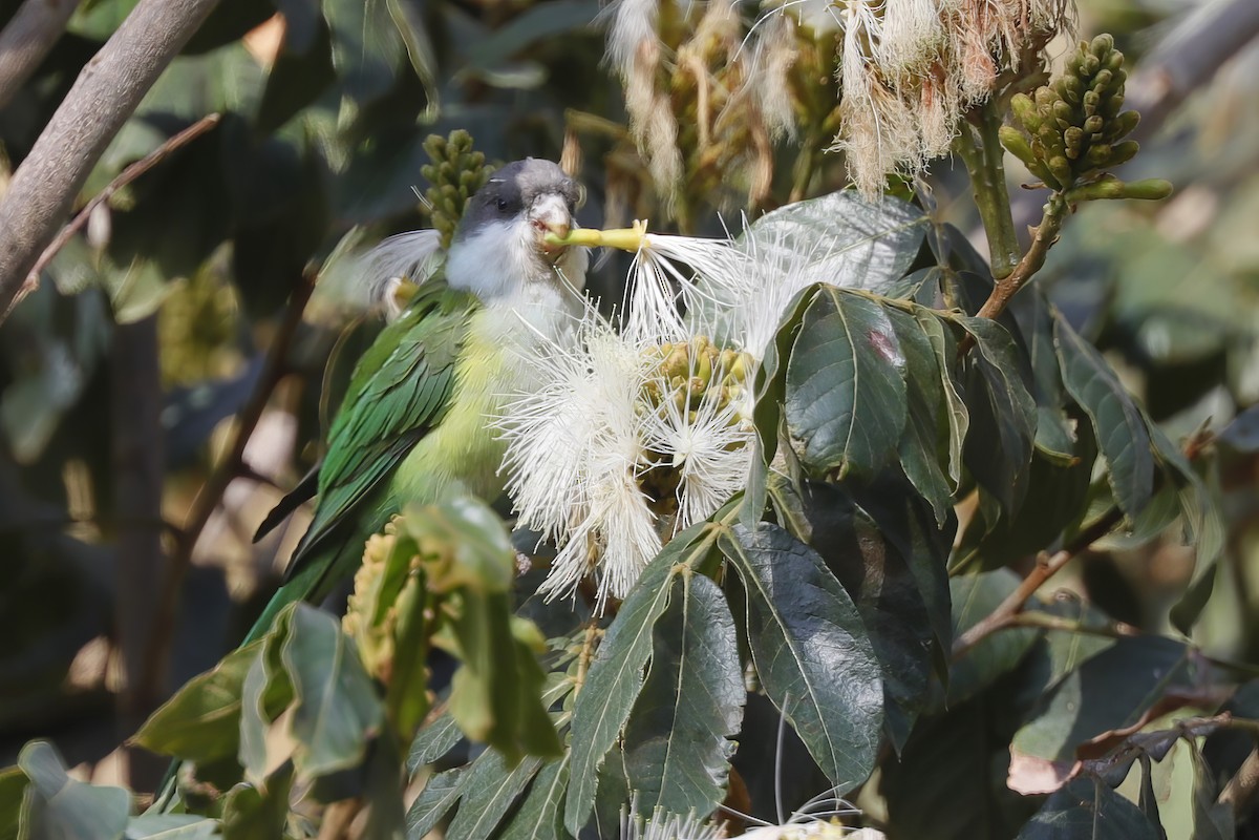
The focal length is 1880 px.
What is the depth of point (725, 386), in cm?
45.5
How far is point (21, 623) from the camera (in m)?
0.676
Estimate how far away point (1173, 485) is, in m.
0.499
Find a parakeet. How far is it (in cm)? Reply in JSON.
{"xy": [440, 377], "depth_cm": 58.7}
